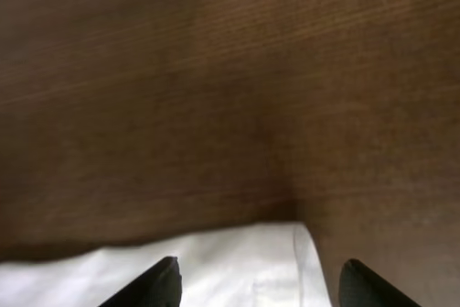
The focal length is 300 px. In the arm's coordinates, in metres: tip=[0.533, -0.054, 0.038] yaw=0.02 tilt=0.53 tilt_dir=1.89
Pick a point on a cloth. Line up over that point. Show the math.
Cloth: pixel (253, 276)
Spot straight below the gripper: (275, 247)
Gap right in the image ≈ -0.010 m
Gap up in the image ≈ -0.014 m
Image right, in the arm's axes = (cos(yaw), sin(yaw)) = (cos(0.02), sin(0.02)) = (1.000, 0.020)
Image up, in the arm's axes = (-sin(yaw), cos(yaw)) = (-0.020, 1.000)
Move = gap right × image right + gap up × image up = -0.010 × (1.000, 0.020) + (-0.014) × (-0.020, 1.000) = (-0.010, -0.014) m
Goal = tip + move = (0.533, -0.054) + (-0.010, -0.014) = (0.523, -0.068) m
Length of the move = √((-0.010)² + (-0.014)²) = 0.017 m
Lined up before the move (within 0.02 m)? 0.017 < 0.02, so yes
